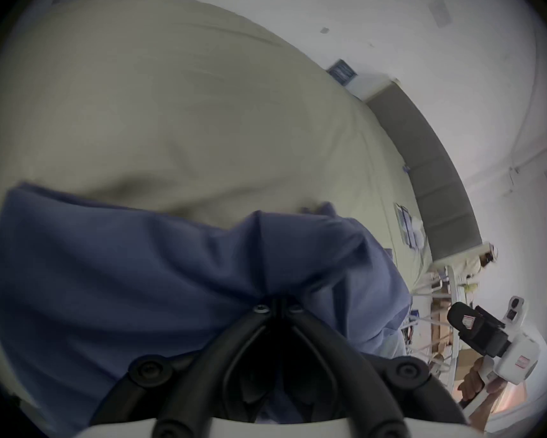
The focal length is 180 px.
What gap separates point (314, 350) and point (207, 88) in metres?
0.23

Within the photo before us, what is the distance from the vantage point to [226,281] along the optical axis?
0.354 feet

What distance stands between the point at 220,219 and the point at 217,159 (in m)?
0.05

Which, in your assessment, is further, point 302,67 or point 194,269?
point 302,67

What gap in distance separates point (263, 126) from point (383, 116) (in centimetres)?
109.0

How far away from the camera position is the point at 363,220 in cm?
27.7

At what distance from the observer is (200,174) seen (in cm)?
12.2

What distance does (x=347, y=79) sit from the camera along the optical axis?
0.91 metres

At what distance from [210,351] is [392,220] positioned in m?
0.49

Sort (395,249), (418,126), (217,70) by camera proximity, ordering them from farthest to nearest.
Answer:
(418,126), (395,249), (217,70)

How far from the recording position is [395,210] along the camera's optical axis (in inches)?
18.02

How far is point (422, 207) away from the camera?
68.7 centimetres

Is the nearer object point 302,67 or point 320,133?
point 320,133

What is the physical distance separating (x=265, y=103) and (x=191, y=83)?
10.1cm

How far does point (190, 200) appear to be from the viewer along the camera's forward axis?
0.369 ft

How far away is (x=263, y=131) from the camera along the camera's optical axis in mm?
185

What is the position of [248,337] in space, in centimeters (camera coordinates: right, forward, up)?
(-1.1, 6.9, -5.3)

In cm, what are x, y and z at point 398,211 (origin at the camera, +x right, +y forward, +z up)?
(39.7, 48.6, 2.3)

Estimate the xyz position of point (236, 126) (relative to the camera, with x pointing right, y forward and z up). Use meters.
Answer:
(-0.037, 0.161, 0.091)

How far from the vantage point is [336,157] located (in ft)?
0.95

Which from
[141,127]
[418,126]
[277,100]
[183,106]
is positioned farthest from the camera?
[418,126]

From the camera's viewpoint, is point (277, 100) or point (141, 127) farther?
point (277, 100)

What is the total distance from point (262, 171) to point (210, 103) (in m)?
0.09
